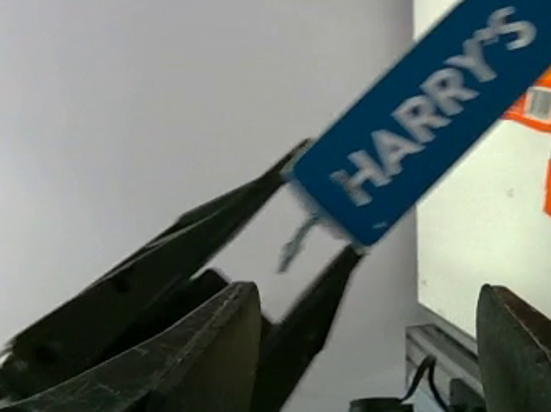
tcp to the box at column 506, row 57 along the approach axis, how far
7.5cm ahead.

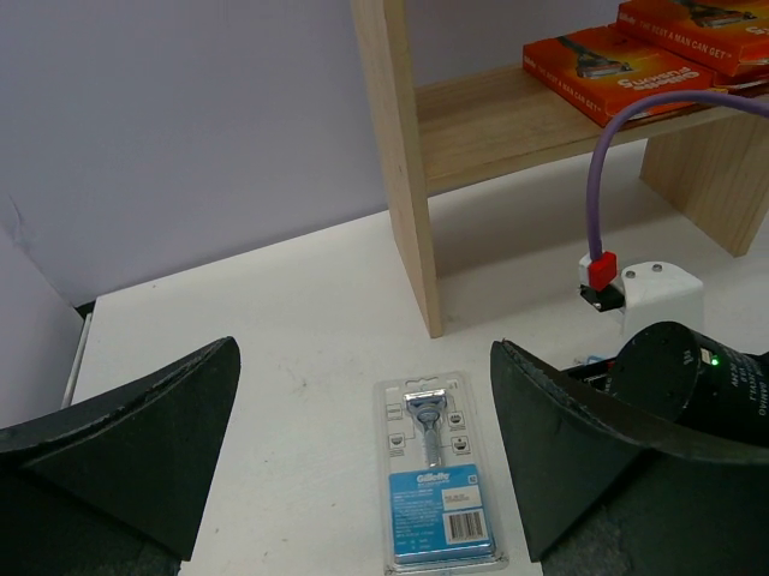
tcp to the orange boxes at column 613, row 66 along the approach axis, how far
38.0cm ahead.

